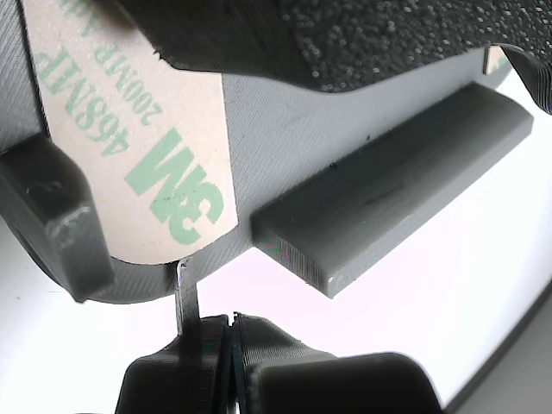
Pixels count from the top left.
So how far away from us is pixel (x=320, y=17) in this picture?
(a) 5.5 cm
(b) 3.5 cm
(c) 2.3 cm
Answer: a
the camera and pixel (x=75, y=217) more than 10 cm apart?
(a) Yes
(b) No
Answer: b
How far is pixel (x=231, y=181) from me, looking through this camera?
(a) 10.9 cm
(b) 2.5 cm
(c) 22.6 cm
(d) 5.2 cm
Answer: a
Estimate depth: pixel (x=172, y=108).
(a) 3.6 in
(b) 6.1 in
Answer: a
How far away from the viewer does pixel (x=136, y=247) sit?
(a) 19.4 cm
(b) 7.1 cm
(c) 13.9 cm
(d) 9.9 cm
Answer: d
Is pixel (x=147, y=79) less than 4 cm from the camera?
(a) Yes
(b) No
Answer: b
